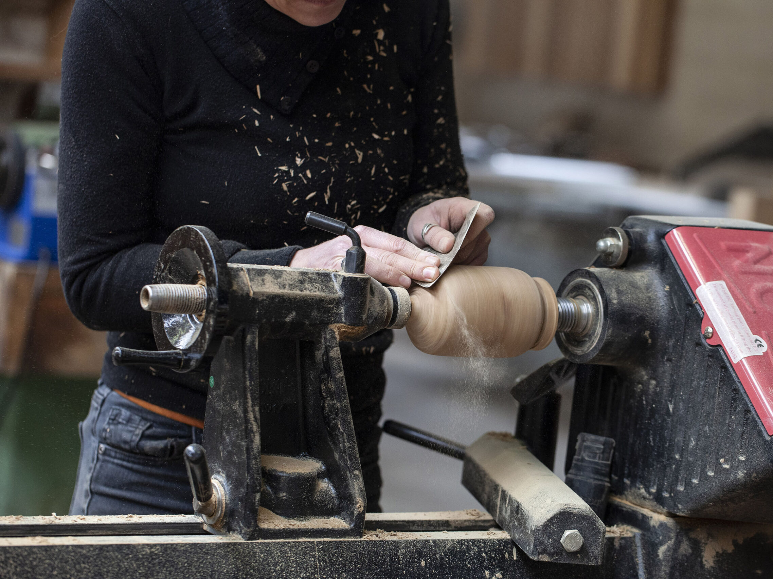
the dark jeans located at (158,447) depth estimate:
4.4 feet
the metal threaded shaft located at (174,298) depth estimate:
3.5 feet
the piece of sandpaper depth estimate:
4.1 feet
